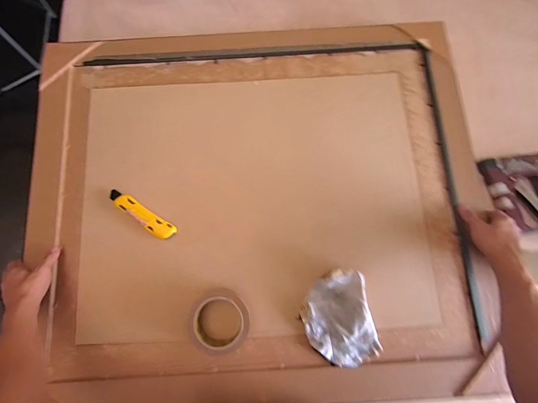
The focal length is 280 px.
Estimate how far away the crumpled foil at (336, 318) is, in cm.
49.6
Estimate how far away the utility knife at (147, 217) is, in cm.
54.0
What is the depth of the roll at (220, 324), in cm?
48.5
